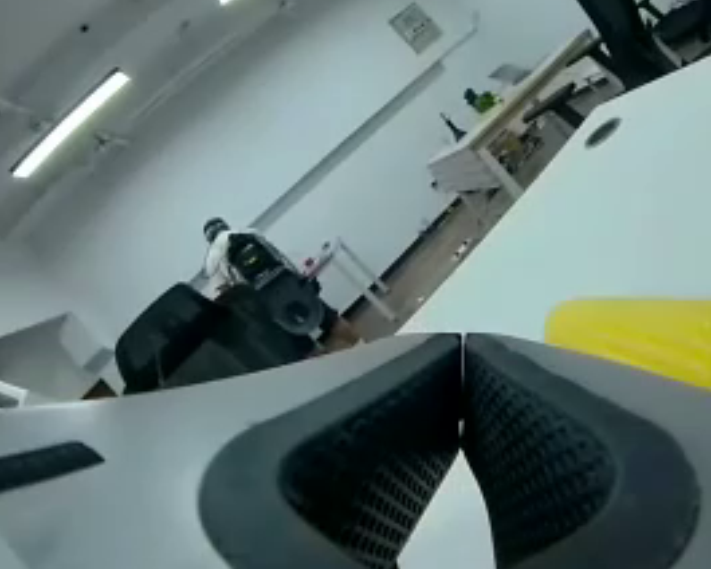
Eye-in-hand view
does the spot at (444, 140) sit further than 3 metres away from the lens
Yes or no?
Yes

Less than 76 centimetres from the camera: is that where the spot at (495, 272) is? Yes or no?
Yes

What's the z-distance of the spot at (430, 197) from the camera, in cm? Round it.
452 centimetres

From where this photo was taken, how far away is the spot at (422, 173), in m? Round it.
4.47 metres

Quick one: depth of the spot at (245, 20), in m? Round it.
3.78 metres

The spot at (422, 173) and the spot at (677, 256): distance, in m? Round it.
4.45 metres

